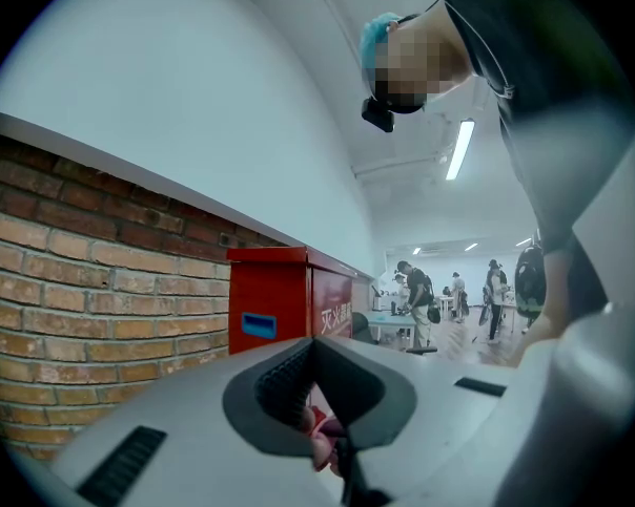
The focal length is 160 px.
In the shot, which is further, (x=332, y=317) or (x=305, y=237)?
(x=305, y=237)

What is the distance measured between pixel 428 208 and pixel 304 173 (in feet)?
9.621

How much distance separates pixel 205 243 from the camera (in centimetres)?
43.8

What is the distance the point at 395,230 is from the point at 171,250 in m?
3.322

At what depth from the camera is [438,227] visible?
258.0cm

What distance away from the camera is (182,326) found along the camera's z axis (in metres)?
0.341

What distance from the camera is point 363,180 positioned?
2.373 m

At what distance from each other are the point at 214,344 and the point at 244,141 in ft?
2.216

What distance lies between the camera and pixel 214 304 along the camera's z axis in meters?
0.445

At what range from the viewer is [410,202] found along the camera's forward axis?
9.255ft

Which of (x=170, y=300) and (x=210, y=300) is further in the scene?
(x=210, y=300)

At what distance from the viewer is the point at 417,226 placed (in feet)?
9.098

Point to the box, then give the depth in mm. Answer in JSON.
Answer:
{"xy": [277, 310], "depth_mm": 237}

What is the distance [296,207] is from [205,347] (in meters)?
0.645

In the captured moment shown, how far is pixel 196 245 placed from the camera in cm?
41.0

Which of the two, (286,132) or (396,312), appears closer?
(286,132)

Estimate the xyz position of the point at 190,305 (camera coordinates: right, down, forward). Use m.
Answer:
(-0.370, 0.153, 0.375)

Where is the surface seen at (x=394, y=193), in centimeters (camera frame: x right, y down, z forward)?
(143.3, -111.6, 269.9)
